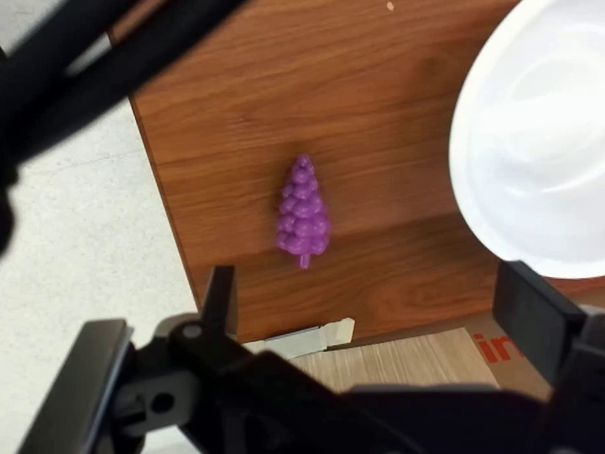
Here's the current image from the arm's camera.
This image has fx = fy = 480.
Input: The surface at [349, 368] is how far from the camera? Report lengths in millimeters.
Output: 412 millimeters
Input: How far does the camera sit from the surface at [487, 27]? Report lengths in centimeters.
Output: 34.1 centimeters
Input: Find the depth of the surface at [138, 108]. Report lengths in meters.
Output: 0.338 meters
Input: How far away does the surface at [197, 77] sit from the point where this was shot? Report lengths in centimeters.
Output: 33.3 centimeters
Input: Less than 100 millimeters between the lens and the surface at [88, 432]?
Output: yes
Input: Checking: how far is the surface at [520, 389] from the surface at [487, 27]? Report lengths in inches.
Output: 10.7 inches
